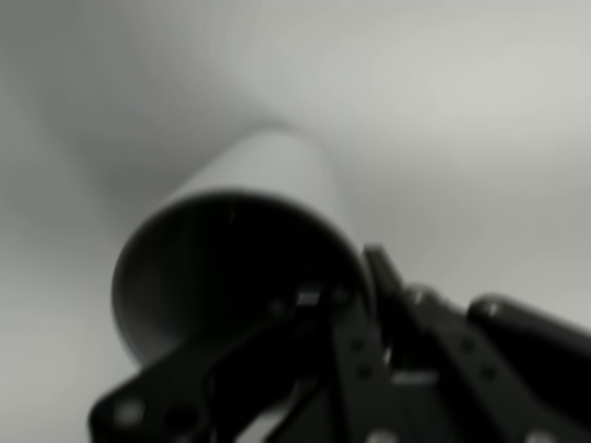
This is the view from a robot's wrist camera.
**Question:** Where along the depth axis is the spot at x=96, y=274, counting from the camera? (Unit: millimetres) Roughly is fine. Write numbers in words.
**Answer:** two hundred eighty-nine millimetres

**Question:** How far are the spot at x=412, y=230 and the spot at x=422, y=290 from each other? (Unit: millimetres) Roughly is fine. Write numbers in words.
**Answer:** one hundred sixty-five millimetres

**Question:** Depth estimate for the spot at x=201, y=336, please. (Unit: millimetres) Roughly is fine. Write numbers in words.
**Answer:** one hundred seven millimetres

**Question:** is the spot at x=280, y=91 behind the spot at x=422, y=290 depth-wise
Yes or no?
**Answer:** yes

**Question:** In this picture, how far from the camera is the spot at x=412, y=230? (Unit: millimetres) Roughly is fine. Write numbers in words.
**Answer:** two hundred ninety-three millimetres

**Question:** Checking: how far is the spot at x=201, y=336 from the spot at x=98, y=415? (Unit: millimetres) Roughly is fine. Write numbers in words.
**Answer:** thirty millimetres

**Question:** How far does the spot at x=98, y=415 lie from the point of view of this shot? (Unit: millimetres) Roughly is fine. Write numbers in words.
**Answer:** eighty-two millimetres

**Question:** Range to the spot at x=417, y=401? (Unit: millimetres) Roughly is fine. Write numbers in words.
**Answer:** ninety-one millimetres

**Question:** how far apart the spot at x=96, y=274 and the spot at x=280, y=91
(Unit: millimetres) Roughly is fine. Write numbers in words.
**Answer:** one hundred sixty-six millimetres

